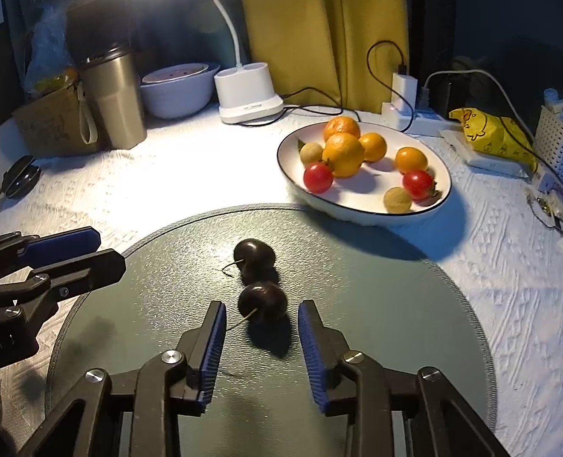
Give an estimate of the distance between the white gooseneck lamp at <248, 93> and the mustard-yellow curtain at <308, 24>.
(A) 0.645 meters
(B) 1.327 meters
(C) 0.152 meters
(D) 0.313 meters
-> (C)
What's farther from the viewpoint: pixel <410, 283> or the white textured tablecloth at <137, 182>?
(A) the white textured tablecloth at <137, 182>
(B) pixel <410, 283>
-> (A)
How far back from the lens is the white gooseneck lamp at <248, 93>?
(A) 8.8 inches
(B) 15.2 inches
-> (B)
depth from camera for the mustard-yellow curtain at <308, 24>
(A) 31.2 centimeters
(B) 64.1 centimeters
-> (A)
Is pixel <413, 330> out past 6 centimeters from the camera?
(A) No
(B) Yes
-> (B)
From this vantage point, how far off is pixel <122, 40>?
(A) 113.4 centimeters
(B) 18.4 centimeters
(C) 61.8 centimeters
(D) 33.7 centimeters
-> (D)
